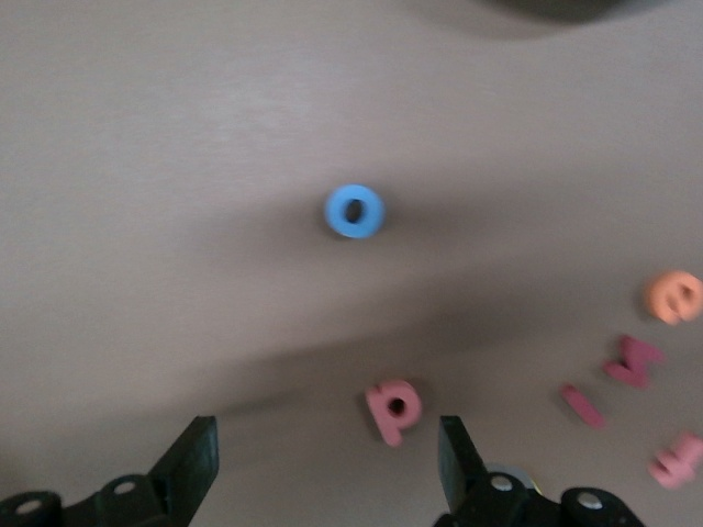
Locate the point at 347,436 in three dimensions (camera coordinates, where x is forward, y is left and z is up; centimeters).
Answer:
(23.1, 0.4, -9.1)

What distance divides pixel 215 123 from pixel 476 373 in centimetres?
18.0

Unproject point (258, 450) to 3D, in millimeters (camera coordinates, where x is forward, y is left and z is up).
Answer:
(230, 52, -99)

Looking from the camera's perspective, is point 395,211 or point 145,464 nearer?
point 395,211

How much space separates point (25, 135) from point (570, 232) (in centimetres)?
26.0

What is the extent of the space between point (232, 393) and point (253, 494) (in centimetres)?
6.3

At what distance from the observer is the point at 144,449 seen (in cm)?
22.6

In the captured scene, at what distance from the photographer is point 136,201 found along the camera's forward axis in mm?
198

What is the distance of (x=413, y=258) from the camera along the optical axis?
0.211m

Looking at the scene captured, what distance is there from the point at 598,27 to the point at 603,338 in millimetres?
153

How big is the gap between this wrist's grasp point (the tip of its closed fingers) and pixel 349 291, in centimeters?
7.1

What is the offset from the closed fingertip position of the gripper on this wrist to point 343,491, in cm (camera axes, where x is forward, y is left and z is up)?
(7.4, -0.4, -6.3)

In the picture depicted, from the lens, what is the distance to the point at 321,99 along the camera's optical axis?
0.631ft

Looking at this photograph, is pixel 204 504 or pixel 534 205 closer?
pixel 534 205

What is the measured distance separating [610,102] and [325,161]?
0.138 meters

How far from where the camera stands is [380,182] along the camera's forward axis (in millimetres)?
202

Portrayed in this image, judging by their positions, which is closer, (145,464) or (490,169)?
(490,169)

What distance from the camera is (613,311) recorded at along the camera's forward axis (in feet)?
0.733

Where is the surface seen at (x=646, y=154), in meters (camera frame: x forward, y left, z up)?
(0.206, -0.143, 0.056)

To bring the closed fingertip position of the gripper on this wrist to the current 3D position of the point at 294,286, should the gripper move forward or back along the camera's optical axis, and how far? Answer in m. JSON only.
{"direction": "forward", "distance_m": 0.047}

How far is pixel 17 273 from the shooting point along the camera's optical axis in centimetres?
20.2

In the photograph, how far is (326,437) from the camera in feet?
0.755

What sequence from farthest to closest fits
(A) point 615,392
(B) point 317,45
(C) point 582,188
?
(A) point 615,392 > (C) point 582,188 > (B) point 317,45

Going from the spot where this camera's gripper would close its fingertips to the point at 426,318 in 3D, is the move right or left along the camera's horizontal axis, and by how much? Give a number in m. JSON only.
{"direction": "right", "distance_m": 0.047}

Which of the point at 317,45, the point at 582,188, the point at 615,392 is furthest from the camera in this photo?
the point at 615,392

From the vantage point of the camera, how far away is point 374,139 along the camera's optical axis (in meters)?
0.198

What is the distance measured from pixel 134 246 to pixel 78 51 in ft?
0.285
